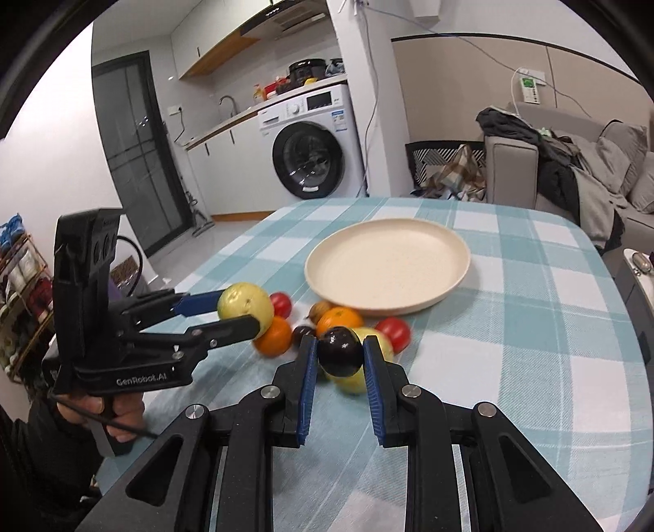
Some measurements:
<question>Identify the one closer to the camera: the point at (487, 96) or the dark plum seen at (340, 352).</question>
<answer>The dark plum seen at (340, 352).</answer>
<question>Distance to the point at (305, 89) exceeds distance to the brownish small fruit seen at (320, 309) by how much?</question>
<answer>Approx. 81.5 cm.</answer>
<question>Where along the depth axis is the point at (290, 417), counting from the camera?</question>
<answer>Approx. 7.0 cm.</answer>
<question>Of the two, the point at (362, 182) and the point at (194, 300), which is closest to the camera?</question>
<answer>The point at (194, 300).</answer>
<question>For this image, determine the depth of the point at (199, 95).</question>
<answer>Approx. 170.4 cm.</answer>
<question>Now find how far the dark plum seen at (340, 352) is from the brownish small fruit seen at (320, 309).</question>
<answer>Approx. 12.8 cm.</answer>
